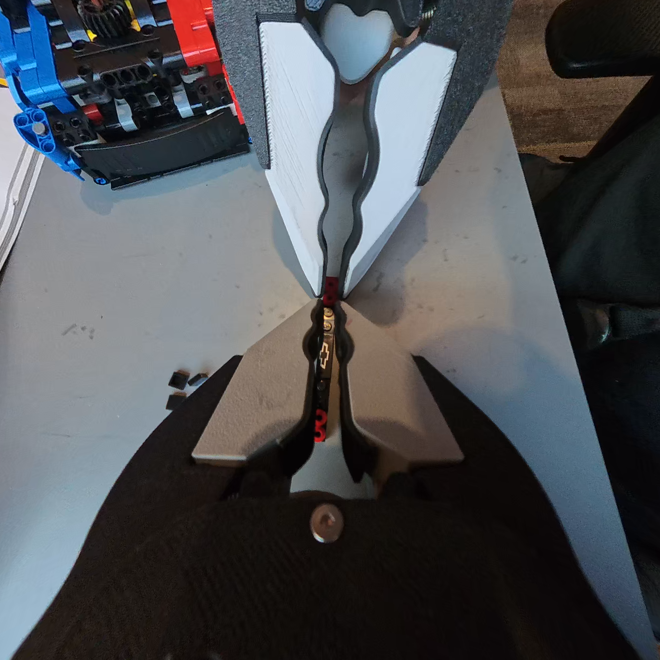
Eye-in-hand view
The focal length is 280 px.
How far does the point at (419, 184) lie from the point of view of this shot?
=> 114 millimeters.
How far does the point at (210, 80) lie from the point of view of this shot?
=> 141 millimeters.
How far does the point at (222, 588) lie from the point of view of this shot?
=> 42 millimeters.
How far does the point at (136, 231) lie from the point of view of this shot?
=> 169 millimeters.
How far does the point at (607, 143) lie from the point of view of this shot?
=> 330 millimeters.
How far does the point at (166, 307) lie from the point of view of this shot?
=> 160 millimeters.
